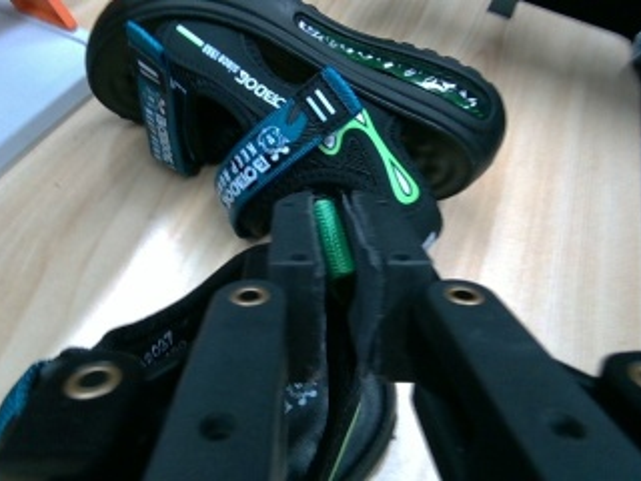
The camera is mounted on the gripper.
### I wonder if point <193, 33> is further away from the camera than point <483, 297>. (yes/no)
Yes.

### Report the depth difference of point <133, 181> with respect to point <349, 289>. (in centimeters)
11.0cm.

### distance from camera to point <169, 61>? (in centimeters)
15.9cm.

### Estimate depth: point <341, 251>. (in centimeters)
10.4cm.

